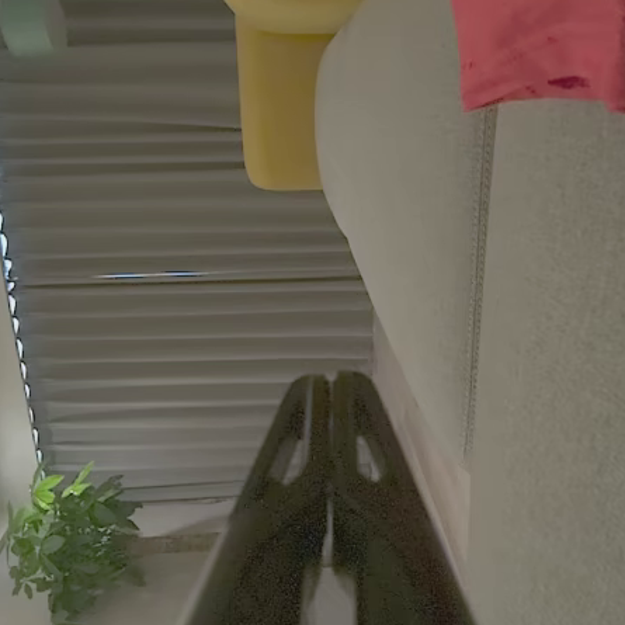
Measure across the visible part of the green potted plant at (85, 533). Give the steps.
True size ~ 75.0 cm
Edge pixels: (13, 590), (127, 501)
Size in the image = sqrt((127 - 13)**2 + (590 - 501)**2) = 145 px
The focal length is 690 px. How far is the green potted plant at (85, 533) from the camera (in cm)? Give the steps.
Distance from the camera = focal length * true size / size in the image = 690 * 75.0 / 145 = 356.9 cm
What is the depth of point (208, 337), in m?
4.083
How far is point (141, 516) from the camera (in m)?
4.203
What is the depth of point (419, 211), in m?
0.688
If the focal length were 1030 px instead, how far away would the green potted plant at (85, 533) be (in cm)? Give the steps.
Distance from the camera = focal length * true size / size in the image = 1030 * 75.0 / 145 = 532.8 cm
